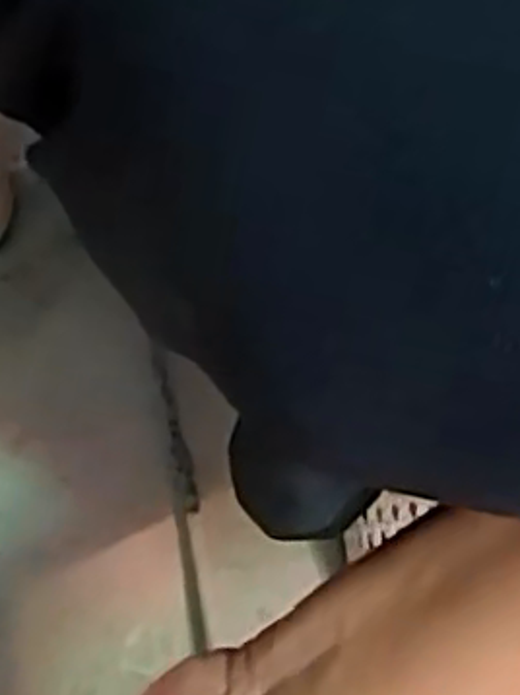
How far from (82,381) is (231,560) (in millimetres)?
119

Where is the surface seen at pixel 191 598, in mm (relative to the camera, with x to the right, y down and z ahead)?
(-29, 109, 475)

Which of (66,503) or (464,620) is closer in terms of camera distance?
(464,620)

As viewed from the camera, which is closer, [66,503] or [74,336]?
[66,503]

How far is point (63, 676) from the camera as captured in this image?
1.485 ft

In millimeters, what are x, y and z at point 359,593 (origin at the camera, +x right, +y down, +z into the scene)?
(24, 58, 260)

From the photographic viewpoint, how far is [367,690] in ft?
0.78

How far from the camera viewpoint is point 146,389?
52.7 cm

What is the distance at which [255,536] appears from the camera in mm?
492

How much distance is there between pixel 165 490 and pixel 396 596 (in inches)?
10.05

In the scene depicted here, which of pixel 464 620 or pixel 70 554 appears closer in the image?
pixel 464 620

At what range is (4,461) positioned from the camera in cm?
50.9

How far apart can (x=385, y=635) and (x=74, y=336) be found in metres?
0.34

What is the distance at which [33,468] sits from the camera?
507 millimetres

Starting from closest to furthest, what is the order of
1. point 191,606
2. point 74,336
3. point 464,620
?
point 464,620 < point 191,606 < point 74,336

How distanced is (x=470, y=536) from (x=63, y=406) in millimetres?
303

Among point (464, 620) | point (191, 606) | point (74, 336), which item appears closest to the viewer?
point (464, 620)

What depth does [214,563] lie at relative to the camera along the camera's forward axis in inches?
18.81

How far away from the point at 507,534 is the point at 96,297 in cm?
34.8

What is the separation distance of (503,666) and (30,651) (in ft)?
0.90

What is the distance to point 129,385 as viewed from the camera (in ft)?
1.74

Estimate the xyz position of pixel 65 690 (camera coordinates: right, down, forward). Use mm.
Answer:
(-81, 143, 450)

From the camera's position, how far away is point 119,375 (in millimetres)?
534
